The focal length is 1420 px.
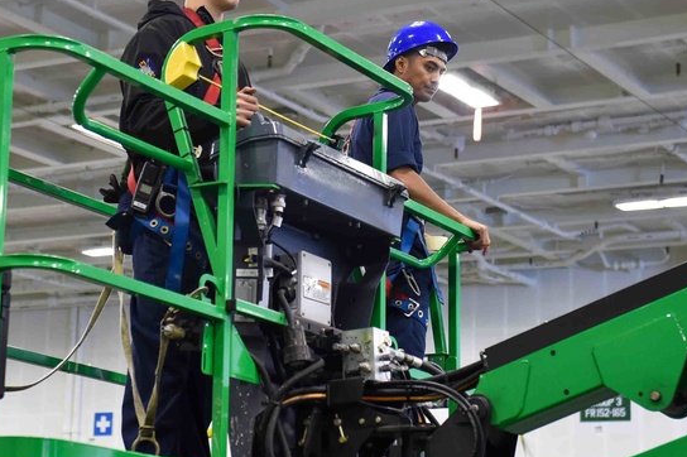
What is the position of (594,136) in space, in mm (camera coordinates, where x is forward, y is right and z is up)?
(20089, 3511, 1286)

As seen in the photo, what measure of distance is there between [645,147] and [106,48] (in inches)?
312

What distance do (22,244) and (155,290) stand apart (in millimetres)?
22692

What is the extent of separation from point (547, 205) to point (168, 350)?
61.8 feet

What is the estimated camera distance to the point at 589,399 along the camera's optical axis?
4924 mm

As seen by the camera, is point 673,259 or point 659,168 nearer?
point 659,168

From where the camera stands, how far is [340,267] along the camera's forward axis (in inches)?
238

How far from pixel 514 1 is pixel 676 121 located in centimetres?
468

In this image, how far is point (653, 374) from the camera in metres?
4.71

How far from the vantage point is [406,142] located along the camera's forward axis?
6.94 m

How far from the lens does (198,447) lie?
5.65 m

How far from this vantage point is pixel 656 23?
53.7ft

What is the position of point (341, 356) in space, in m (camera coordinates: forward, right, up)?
(5.55, -0.01, -0.50)

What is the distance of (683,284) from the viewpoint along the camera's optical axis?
4.77 m

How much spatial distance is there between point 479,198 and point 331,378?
17.2 metres

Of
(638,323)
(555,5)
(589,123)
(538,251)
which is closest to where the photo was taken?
(638,323)

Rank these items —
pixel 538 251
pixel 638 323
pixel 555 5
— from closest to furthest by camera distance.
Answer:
pixel 638 323
pixel 555 5
pixel 538 251

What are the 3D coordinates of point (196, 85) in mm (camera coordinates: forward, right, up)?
(5813, -604, 589)

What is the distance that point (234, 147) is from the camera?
5.26 metres

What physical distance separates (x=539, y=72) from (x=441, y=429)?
44.7ft

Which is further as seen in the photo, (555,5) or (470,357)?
(470,357)

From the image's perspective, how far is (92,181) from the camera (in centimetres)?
2324

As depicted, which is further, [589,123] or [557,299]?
[557,299]
